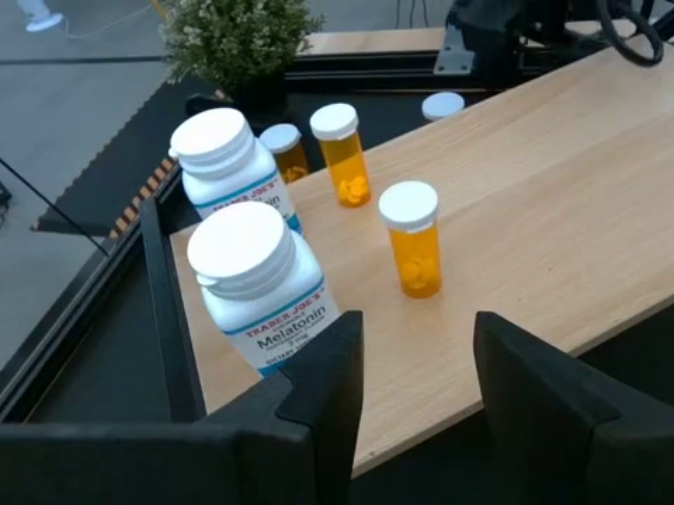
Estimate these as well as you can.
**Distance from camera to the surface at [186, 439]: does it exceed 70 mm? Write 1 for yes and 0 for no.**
0

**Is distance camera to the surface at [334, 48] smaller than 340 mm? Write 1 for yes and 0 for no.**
0

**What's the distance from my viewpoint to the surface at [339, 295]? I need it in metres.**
0.253 m

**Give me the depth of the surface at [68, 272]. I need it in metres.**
1.804 m

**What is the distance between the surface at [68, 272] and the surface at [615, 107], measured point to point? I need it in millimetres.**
1938 mm

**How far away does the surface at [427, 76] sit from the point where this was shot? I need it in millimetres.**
611 mm

